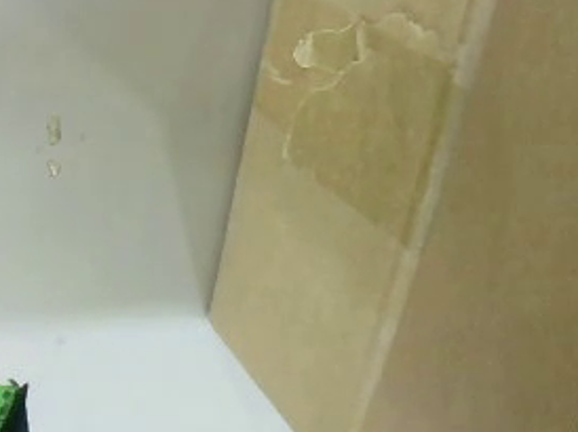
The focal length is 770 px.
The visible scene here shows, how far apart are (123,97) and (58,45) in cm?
3.2

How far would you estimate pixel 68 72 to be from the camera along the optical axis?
24.5cm

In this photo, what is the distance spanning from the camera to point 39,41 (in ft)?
0.766

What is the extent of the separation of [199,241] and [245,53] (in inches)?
3.13

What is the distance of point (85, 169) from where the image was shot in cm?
26.5

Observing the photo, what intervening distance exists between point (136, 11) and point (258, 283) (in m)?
0.107

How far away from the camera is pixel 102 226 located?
280 mm

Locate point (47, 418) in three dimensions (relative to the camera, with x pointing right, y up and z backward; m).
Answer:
(-0.103, -0.088, -0.310)

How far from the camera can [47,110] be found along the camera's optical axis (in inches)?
9.71

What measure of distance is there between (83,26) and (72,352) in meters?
0.136

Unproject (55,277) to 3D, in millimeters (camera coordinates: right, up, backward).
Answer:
(-88, -23, -279)

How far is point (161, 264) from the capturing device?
0.997 feet

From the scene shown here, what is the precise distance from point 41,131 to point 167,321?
4.21 inches

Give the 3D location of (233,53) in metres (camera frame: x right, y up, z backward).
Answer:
(-0.020, 0.059, -0.276)

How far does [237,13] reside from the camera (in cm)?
26.9

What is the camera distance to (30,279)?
0.274 meters

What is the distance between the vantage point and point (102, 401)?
1.055ft
